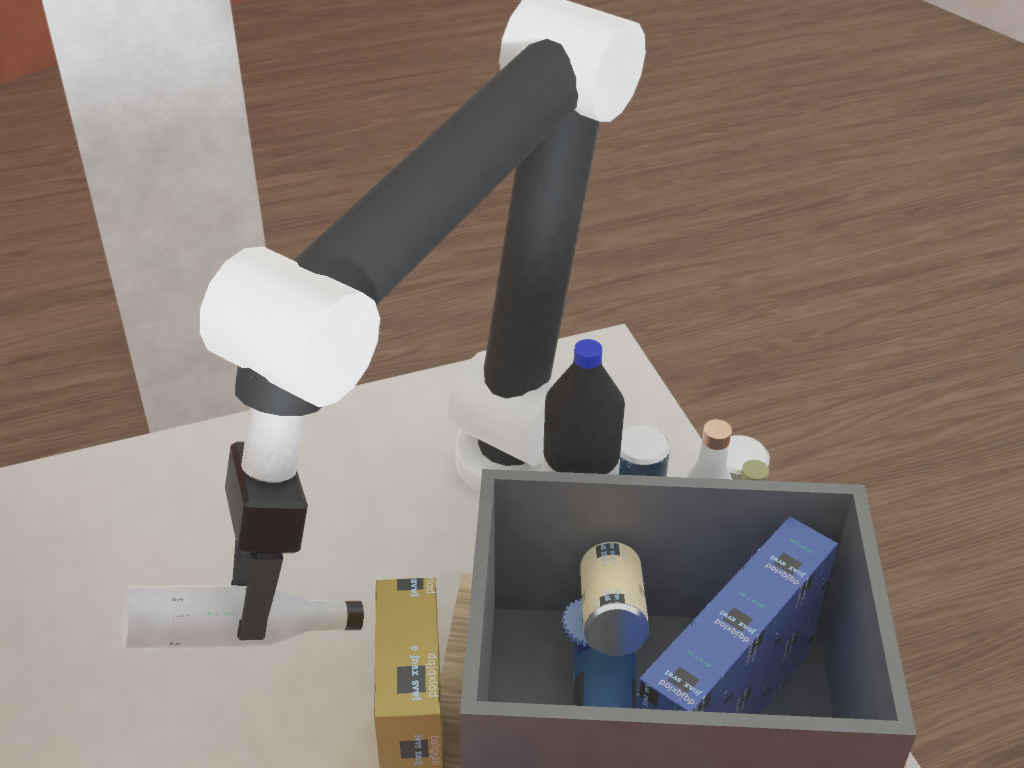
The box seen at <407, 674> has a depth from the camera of 119 centimeters.
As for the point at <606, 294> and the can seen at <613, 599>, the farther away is the point at <606, 294>.
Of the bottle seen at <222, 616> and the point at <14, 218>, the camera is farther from the point at <14, 218>.
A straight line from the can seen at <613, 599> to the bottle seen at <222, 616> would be 38 centimeters long.
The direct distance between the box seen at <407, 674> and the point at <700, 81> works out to 276 centimeters.
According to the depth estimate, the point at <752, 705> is 136 centimeters from the camera.
